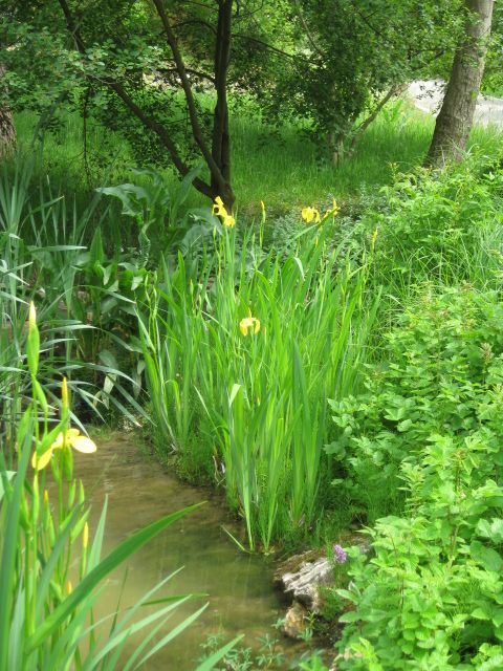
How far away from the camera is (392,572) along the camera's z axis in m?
2.12

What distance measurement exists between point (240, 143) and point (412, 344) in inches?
232

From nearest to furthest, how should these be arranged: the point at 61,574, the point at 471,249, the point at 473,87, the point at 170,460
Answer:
the point at 61,574 < the point at 170,460 < the point at 471,249 < the point at 473,87

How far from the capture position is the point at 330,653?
8.86 ft

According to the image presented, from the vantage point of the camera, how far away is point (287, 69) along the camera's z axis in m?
6.57

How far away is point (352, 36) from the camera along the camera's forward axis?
19.4 feet

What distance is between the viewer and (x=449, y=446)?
258 centimetres

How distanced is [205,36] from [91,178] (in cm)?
139

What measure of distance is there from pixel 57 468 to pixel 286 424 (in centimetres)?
161

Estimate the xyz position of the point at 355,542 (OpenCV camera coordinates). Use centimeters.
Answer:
(37, 74, 314)

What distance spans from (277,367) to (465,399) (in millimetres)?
703

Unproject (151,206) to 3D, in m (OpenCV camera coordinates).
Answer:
(-0.57, -0.73, 4.98)

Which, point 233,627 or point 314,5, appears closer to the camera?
point 233,627

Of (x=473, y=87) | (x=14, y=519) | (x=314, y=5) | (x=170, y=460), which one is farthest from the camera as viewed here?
(x=473, y=87)

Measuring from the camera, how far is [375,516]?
3.19 meters

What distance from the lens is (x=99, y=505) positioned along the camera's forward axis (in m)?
3.62

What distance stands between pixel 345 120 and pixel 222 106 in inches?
35.4

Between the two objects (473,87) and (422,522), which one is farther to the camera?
(473,87)

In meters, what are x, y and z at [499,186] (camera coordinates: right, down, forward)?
(1.55, -0.94, 5.51)

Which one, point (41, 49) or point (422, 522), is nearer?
point (422, 522)

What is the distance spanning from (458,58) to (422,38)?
1290mm

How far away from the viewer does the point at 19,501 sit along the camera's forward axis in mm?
1514

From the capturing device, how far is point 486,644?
1981 millimetres
